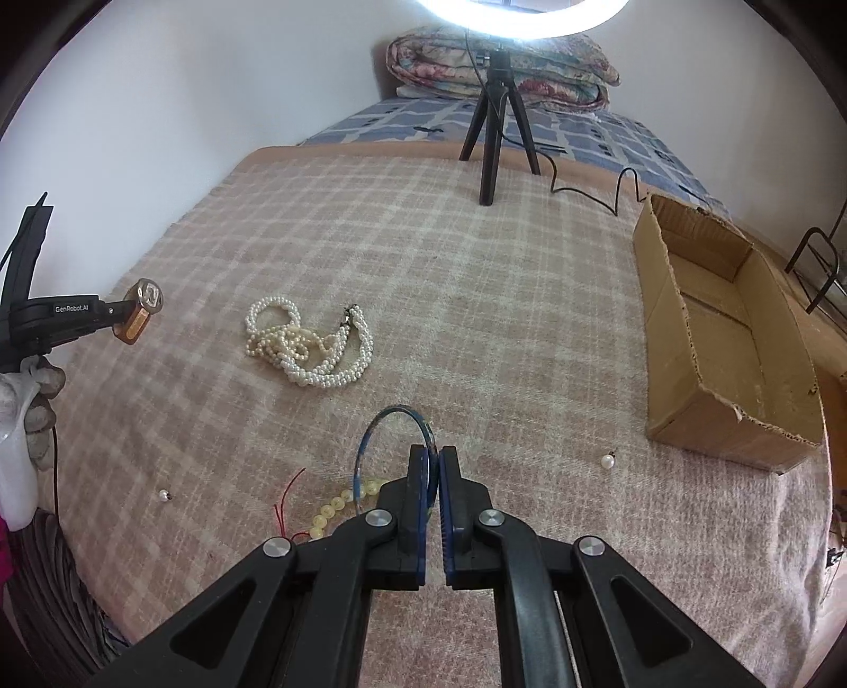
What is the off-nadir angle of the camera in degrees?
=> 37°
